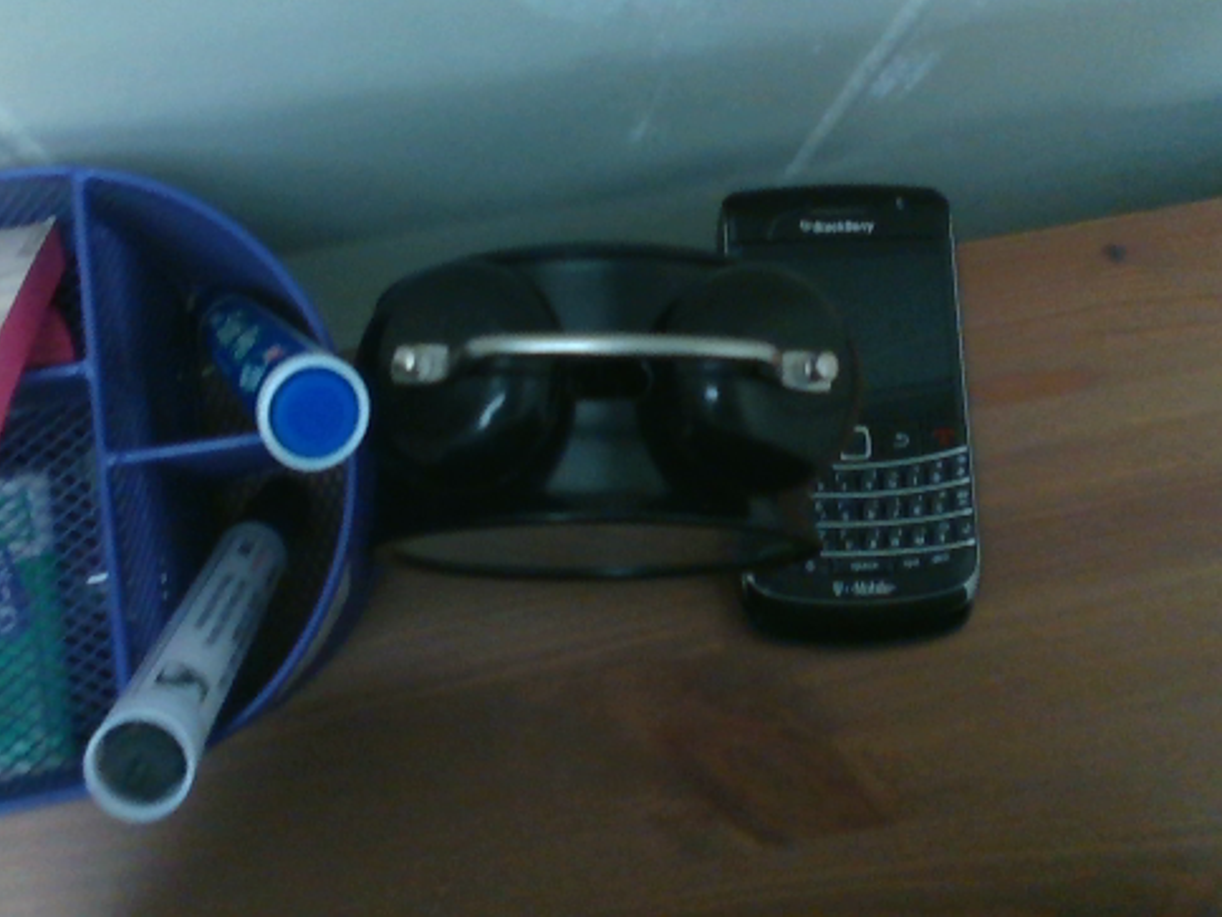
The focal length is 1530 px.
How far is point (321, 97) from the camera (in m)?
0.296
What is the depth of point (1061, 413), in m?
0.382
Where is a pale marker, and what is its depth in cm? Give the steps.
Location: (193, 680)
Endpoints: (150, 650), (231, 690)
Size in pixels = √((231 − 150)² + (690 − 650)²) = 90 px
True size ≈ 1.5 cm
Distance from the camera = focal length × true size ÷ size in pixels = 1530 × 1.5 ÷ 90 = 25.5 cm
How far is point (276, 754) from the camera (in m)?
0.361
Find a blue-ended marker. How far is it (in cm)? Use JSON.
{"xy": [314, 413], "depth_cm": 24.4}
